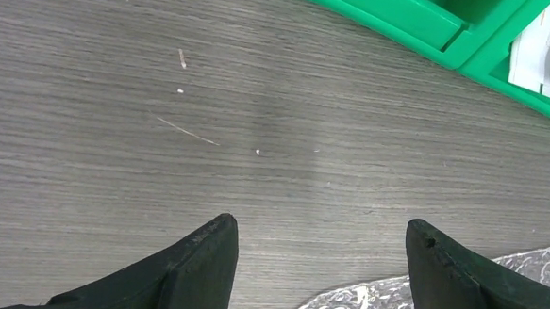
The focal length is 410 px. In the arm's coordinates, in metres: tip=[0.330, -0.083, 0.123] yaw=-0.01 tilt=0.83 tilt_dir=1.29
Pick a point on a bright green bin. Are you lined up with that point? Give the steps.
Bright green bin: pixel (442, 25)
Where the gripper would land if lowered straight down: (273, 191)
Offset right in the picture ≈ 0.085 m
Offset up in the picture ≈ 0.094 m
Picture right, in the arm's axes = (cos(yaw), sin(yaw)) = (cos(-0.01), sin(-0.01)) = (1.000, -0.010)
Picture up, in the arm's axes = (-sin(yaw), cos(yaw)) = (0.010, 1.000)
Move = offset right · picture right + offset up · picture up = 0.085 · (1.000, -0.010) + 0.094 · (0.010, 1.000) = (0.086, 0.093) m
Target = tip + move = (0.330, -0.083) + (0.086, 0.093) = (0.416, 0.010) m
Distance to move = √(0.086² + 0.093²) = 0.127 m
Lined up (within 0.02 m)? 0.127 ≥ 0.02, so no
